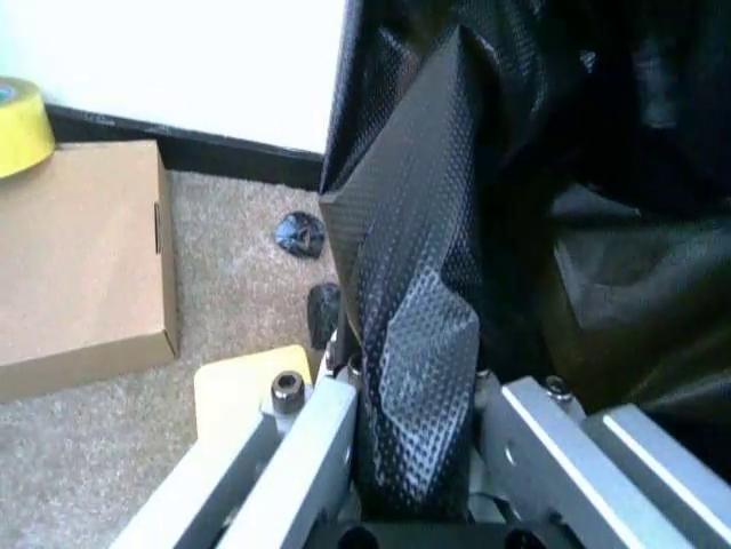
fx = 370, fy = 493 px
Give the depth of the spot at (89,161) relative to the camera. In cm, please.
38.9
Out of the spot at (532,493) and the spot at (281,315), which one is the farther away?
spot at (281,315)
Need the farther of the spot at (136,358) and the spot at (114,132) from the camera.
spot at (114,132)
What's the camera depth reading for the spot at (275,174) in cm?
49.2
